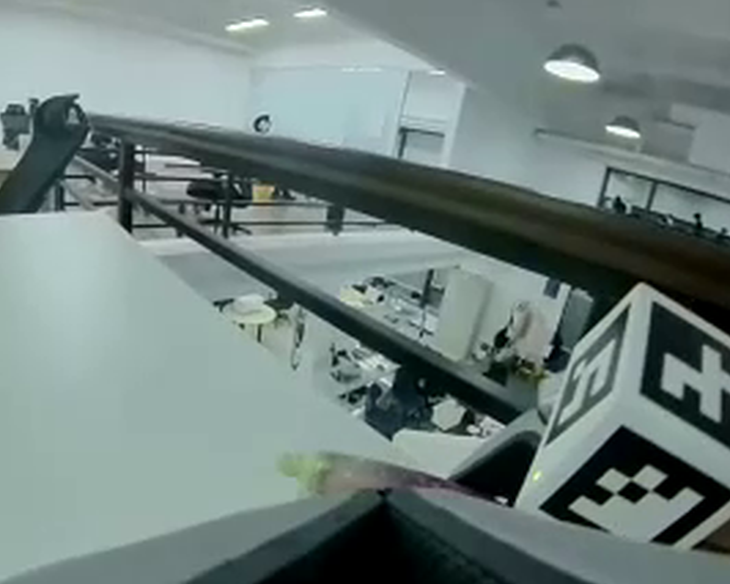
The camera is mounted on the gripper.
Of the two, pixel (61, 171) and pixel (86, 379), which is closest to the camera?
pixel (86, 379)
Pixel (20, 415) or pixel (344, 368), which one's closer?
pixel (20, 415)
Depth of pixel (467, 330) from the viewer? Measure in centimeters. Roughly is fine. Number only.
897
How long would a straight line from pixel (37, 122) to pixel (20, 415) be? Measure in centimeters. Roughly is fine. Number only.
176
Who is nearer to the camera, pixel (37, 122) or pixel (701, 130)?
pixel (37, 122)
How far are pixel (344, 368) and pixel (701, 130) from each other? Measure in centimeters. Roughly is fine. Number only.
611
